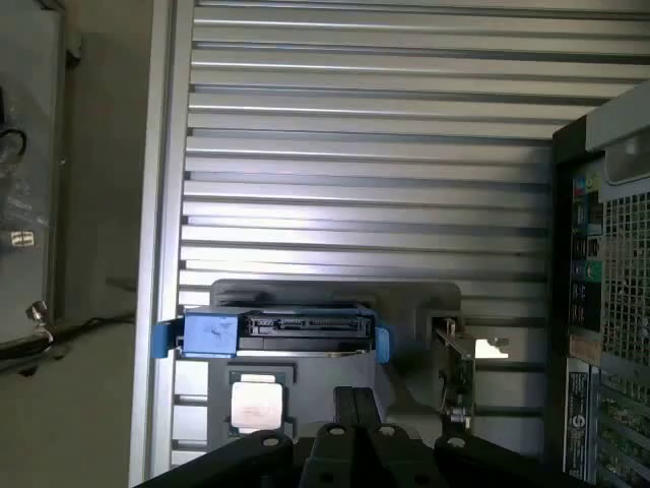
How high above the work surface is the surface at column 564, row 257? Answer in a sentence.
The surface at column 564, row 257 is 2.0 cm above the work surface.
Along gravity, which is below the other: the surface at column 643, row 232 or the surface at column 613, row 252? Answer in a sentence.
The one that's lower is the surface at column 613, row 252.
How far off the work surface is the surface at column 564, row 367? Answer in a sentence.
The surface at column 564, row 367 is 2.0 cm above the work surface.
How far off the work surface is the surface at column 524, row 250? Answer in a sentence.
The surface at column 524, row 250 is 0.0 cm above the work surface.
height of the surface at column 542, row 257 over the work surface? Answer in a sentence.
The surface at column 542, row 257 is 0.0 cm above the work surface.
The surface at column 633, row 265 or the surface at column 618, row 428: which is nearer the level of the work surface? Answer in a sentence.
The one that's lower is the surface at column 618, row 428.
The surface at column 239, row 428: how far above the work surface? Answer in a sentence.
Measured up from the work surface, the surface at column 239, row 428 is at 2.1 cm.
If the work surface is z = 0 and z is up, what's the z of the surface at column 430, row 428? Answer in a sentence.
Relative to the work surface, the height of the surface at column 430, row 428 is 14.8 cm.
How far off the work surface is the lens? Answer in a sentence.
The lens's height over the work surface is 35.7 cm.
